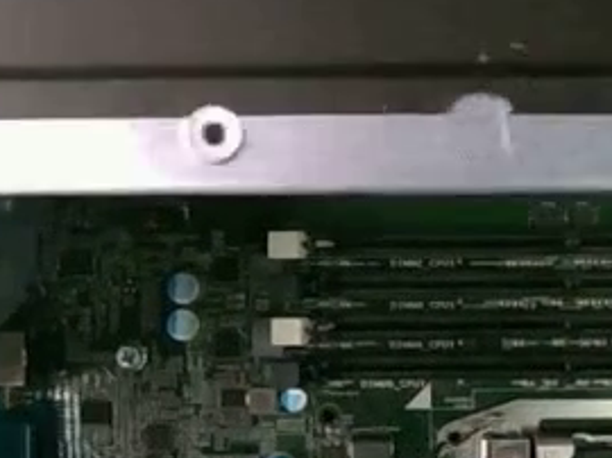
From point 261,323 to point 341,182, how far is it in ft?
0.470

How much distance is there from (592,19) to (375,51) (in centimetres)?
1.9

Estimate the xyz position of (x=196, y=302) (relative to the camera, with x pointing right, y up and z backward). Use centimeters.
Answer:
(-2.7, -1.8, -22.6)

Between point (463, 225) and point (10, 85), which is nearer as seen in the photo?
point (10, 85)

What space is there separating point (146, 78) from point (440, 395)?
0.162 m

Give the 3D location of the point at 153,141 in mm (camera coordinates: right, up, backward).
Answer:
(-13, 7, -79)

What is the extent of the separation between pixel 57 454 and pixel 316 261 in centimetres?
8.1

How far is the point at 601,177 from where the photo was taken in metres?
0.076

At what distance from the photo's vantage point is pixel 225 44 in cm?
7.8

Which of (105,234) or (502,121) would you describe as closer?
(502,121)

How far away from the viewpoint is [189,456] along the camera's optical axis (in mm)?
228

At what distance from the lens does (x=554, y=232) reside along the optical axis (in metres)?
0.220

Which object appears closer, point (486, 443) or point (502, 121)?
point (502, 121)

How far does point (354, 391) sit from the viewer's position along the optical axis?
0.738 feet

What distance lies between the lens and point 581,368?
219 mm

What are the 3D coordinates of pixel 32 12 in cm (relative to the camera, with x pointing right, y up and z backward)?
(-2.3, 1.8, -7.9)

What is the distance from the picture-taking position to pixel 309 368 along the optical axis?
0.214 metres

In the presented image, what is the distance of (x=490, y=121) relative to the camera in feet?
0.251

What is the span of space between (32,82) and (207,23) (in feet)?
0.052

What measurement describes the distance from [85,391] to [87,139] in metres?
0.163

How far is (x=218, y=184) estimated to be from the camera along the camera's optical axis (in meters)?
0.078
